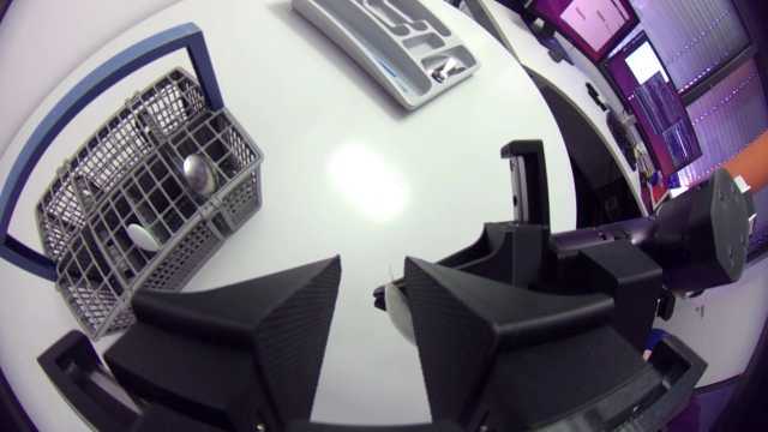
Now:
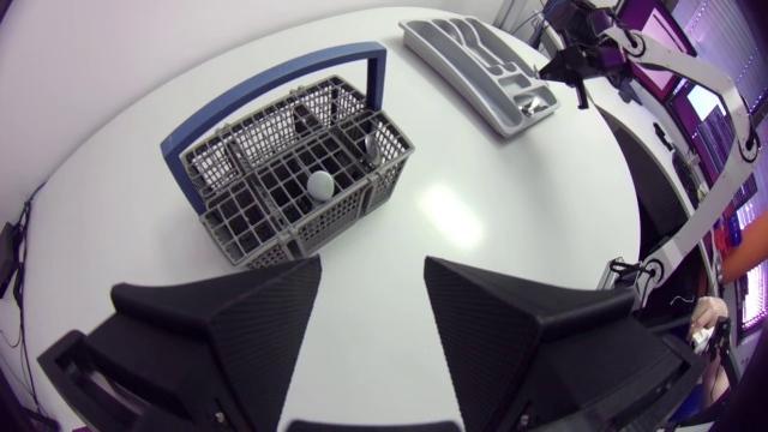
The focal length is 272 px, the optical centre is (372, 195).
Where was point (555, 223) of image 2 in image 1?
[474, 207]
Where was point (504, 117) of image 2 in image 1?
[409, 84]
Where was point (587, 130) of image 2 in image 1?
[512, 91]
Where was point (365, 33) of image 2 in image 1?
[244, 1]
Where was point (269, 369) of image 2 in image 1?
on the gripper
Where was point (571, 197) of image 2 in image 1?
[494, 172]
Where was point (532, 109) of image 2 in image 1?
[445, 73]
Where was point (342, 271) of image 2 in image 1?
hidden
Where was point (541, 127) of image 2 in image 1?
[456, 92]
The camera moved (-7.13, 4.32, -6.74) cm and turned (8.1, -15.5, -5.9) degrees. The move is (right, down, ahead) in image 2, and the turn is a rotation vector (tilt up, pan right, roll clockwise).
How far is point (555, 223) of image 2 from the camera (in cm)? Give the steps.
Match in image 1: (474, 207)
Lens distortion: too large to triangulate
Depth ~ 41.3 cm
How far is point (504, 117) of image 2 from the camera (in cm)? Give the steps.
Match in image 1: (409, 84)
Lens distortion: too large to triangulate
Depth ~ 50.9 cm
